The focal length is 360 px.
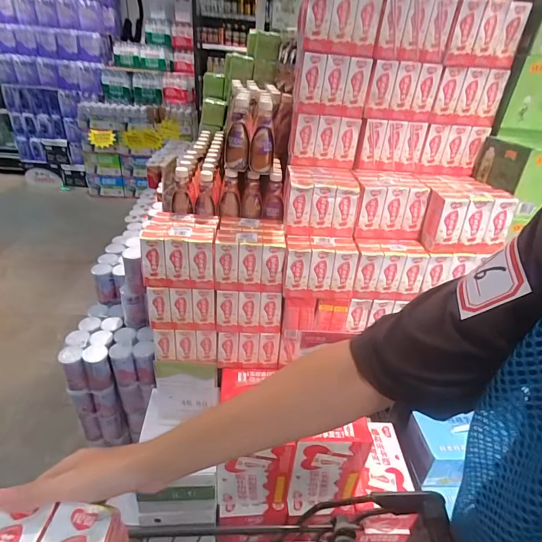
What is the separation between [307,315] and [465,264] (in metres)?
0.402

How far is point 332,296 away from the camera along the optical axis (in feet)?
2.978

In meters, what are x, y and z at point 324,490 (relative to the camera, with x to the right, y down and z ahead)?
(0.145, 0.599, 0.983)

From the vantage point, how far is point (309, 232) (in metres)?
0.902

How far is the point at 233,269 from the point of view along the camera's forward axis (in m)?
0.874

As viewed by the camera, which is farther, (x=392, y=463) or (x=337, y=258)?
(x=392, y=463)

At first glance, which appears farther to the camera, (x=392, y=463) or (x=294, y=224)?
(x=392, y=463)

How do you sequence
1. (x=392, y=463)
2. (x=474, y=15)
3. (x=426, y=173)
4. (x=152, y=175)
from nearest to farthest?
(x=474, y=15)
(x=426, y=173)
(x=392, y=463)
(x=152, y=175)

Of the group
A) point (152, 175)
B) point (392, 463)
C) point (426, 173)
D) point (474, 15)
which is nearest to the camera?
point (474, 15)

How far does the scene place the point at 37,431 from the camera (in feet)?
4.842

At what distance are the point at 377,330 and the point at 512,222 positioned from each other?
679 mm

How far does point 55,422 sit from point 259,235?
1279 mm

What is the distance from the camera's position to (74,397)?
1.066 meters

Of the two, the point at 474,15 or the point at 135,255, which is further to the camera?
the point at 135,255

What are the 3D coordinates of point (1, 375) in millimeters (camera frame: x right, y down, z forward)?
(-1252, 484, 1677)

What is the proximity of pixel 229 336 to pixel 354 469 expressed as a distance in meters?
0.478

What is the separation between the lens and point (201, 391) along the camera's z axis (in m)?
0.922

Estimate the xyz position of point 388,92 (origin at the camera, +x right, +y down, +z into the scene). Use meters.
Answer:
(0.289, -0.439, 0.888)

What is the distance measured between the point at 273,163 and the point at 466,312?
769 mm

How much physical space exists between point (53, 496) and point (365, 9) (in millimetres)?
980

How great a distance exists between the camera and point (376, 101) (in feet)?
2.941

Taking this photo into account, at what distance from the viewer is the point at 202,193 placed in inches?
37.00

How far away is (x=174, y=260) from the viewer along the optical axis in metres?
0.857
